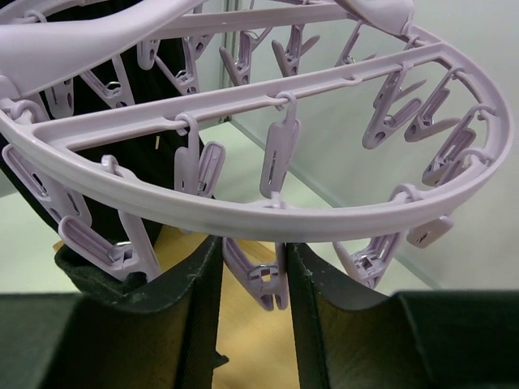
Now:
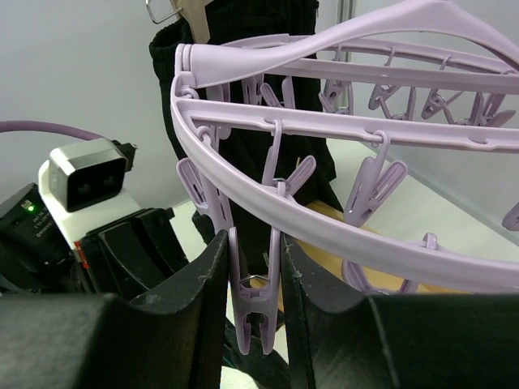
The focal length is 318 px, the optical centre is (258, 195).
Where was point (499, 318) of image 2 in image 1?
on the gripper
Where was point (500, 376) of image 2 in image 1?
on the gripper
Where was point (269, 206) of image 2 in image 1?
moved
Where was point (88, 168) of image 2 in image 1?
moved
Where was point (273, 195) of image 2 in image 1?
moved
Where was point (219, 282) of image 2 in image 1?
on the gripper
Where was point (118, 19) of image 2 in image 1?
out of view
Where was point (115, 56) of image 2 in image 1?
out of view
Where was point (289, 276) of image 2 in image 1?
on the gripper
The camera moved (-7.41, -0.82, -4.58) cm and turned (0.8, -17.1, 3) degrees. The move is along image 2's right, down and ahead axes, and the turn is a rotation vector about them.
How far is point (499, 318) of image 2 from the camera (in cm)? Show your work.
Match in image 1: it moves with the camera, so can't triangulate
Depth: about 3.2 cm
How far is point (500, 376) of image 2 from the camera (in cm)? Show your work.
Match in image 1: it moves with the camera, so can't triangulate
Depth: about 2.9 cm
